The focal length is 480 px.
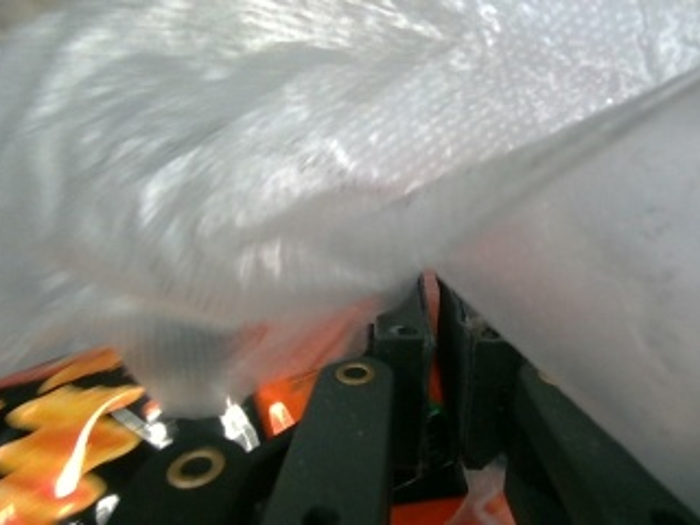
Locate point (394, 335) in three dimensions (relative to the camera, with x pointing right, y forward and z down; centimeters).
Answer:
(0.7, 7.5, 1.2)

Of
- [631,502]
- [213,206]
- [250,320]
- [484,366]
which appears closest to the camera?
[631,502]

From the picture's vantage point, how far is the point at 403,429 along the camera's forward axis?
0.247 feet

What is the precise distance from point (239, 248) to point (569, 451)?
0.368 feet

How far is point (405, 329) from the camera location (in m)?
0.078

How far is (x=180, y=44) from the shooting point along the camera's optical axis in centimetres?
18.4

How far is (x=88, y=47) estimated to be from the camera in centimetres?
18.7

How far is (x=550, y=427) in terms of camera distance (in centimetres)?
5.8

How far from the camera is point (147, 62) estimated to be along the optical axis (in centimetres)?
18.6

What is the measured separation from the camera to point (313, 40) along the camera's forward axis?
7.06 inches

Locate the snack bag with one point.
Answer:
[36,438]

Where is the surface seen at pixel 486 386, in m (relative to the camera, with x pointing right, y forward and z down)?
(0.021, 0.073, 0.019)

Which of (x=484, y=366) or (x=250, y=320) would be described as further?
(x=250, y=320)

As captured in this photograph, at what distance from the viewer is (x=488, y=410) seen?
7.4 cm

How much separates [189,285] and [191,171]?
0.046 metres

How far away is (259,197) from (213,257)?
2.5 cm

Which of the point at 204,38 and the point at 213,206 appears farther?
the point at 204,38
